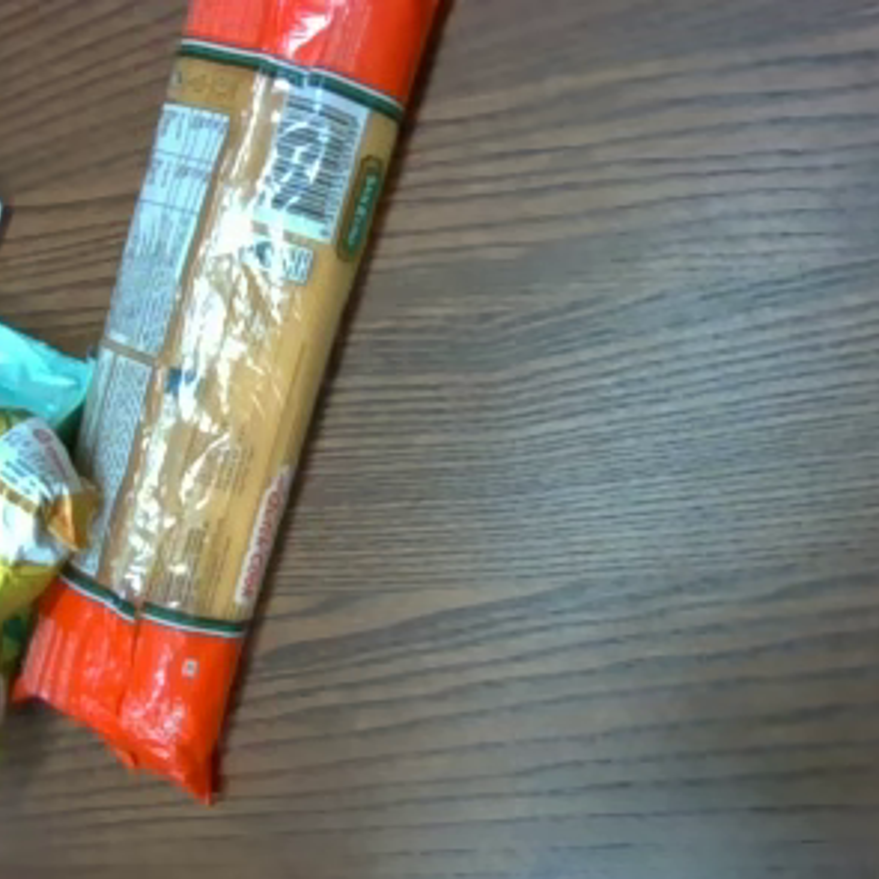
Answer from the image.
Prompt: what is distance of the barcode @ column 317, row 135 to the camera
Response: ~30.2 cm

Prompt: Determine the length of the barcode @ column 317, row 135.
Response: ~4.2 cm

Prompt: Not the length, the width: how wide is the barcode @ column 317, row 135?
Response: ~2.5 cm

